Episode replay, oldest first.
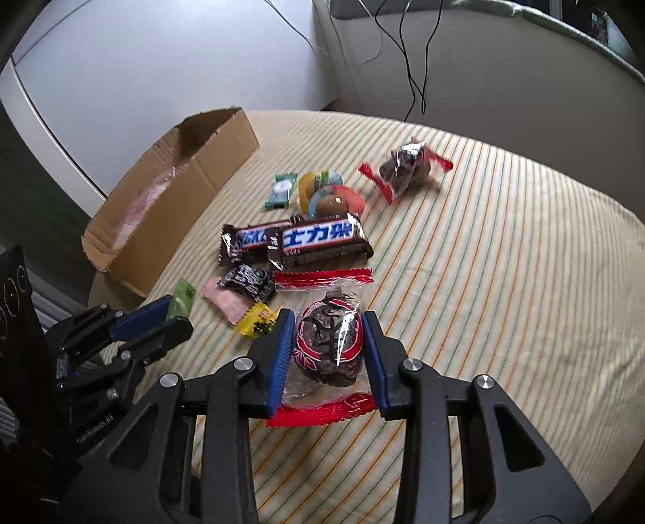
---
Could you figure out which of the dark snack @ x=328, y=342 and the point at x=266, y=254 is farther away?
the point at x=266, y=254

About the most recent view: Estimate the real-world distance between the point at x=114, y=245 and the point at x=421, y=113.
67.3 cm

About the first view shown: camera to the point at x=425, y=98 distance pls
47.0 cm

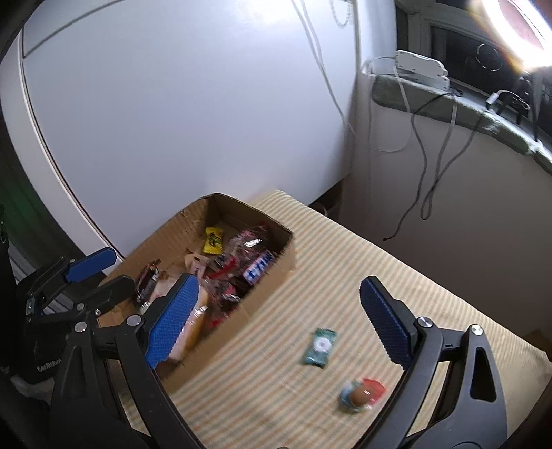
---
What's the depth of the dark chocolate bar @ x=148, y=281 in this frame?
24.3 cm

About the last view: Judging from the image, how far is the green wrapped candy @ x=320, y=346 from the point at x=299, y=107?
39.4 cm

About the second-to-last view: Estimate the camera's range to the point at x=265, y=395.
6.6 cm

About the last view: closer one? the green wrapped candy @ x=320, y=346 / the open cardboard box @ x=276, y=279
the green wrapped candy

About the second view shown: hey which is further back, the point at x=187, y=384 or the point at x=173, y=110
the point at x=173, y=110

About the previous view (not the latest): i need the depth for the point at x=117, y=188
26.9 cm

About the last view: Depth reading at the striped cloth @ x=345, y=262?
27.9 cm

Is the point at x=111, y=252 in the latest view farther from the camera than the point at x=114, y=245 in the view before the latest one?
no

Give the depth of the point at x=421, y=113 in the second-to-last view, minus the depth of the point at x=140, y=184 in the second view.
27.2 cm

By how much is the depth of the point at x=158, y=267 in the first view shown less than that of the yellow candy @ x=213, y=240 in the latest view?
8.9 cm

